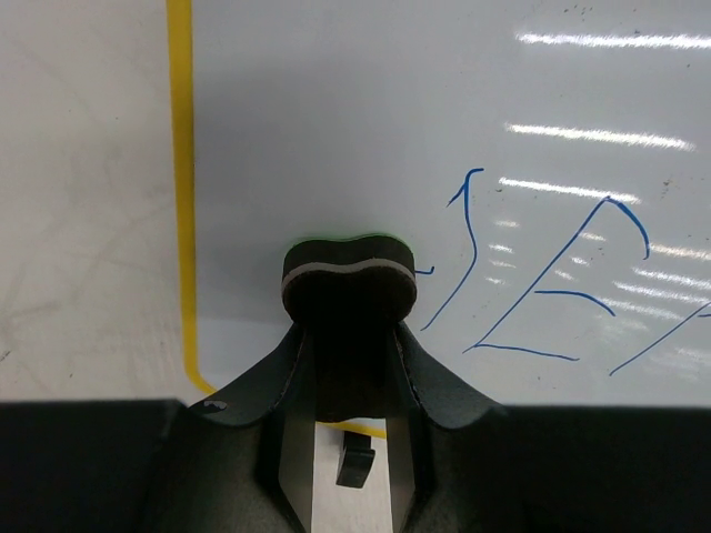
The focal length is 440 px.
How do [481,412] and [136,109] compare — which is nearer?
[481,412]

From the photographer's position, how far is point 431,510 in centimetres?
6.5

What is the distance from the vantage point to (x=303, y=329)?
0.429 feet

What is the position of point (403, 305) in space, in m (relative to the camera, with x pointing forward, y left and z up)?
(0.128, -0.013, -0.009)

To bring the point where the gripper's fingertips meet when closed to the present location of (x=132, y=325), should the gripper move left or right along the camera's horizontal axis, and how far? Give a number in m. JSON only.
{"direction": "left", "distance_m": 0.108}

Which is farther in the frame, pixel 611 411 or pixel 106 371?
pixel 106 371

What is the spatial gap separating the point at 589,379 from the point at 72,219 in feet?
0.758

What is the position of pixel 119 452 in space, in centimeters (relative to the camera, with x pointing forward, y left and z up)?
(3.2, 1.8, -1.3)

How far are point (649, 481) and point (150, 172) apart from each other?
0.733 feet

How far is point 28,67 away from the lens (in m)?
0.202

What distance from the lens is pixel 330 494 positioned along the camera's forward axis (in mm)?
225

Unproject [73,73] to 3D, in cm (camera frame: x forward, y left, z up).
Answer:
(20.3, 13.4, 9.4)

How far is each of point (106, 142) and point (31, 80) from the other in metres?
0.043

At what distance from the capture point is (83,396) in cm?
21.1

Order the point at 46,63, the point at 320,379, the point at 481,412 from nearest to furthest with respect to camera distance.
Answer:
1. the point at 481,412
2. the point at 320,379
3. the point at 46,63

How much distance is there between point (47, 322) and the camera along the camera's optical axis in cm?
20.8

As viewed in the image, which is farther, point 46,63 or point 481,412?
point 46,63

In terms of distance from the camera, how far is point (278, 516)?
2.81 inches

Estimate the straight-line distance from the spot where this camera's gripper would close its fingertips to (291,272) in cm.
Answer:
3.9

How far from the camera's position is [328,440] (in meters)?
0.221

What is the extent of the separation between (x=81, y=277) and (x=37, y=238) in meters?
0.027

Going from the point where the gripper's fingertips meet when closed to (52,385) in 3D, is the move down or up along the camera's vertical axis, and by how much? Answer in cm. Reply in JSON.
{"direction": "down", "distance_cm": 3.7}

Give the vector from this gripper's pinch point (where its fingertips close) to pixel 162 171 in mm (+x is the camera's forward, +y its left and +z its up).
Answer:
(59, 92, 66)

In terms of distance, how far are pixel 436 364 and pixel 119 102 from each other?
0.645 ft

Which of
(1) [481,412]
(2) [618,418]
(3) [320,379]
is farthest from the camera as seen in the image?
(3) [320,379]

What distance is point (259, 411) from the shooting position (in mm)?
73
